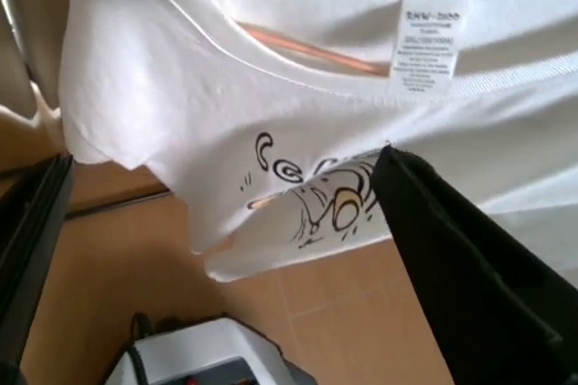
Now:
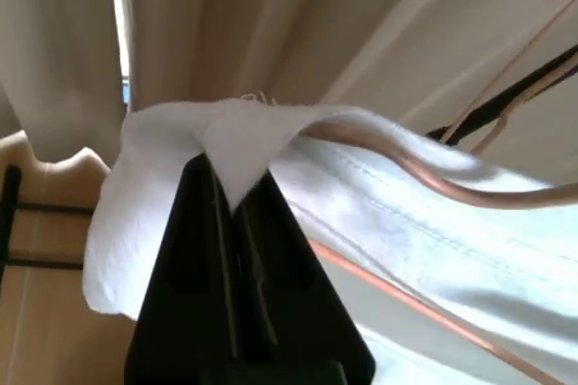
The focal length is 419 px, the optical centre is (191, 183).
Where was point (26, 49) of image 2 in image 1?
out of view
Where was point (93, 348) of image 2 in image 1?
[65, 295]
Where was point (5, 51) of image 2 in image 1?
out of view
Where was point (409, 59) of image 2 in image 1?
out of view
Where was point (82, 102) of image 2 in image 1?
out of view
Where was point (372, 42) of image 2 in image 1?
out of view
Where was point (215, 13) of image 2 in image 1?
out of view
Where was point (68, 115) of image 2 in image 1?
out of view
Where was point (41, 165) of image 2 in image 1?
out of view
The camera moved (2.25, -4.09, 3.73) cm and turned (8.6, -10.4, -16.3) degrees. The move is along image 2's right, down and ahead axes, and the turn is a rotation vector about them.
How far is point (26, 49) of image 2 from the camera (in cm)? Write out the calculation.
In image 1: out of view, so can't triangulate
Estimated depth ≈ 84.1 cm
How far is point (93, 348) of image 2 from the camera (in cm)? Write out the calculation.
In image 1: (65, 295)
Lens distortion: small
Corrected for the turn = (65, 295) rotated by (-8.6, 10.4, 16.3) degrees = (105, 328)
Shift in y = 328 - 348 = -20 px
Pixels from centre = 328 - 183 = 145 px
Depth = (focal length × move down - pixels from centre × move ahead) / shift = (419 × (-4.09) - 145 × 3.73) / (-20) = (-1713.71 - 540.85) / (-20) = -2254.56 / (-20) = 112.7 cm
